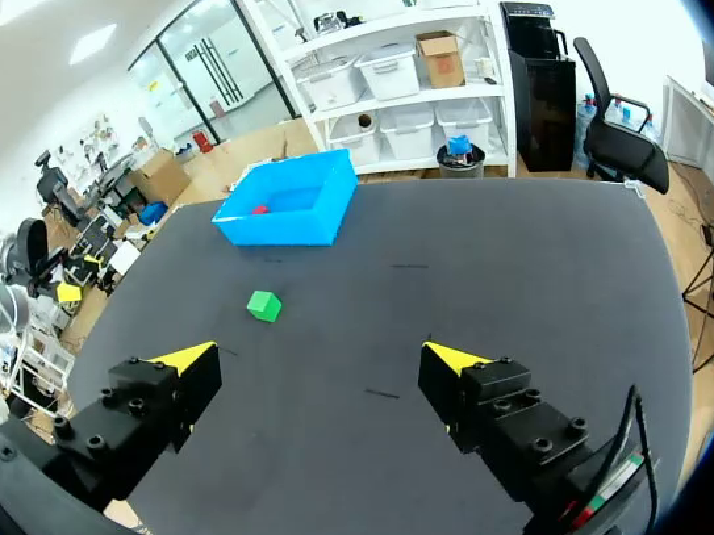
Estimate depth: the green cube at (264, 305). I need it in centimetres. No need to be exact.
It's roughly 34 cm from the lens.
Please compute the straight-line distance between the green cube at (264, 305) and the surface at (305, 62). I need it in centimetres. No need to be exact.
That's roughly 179 cm.
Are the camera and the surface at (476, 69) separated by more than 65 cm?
Yes.
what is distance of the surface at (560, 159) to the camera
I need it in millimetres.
Approximately 1244 mm.
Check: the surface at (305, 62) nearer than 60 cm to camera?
No.
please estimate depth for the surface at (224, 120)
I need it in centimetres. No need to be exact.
I'd say 344 cm.
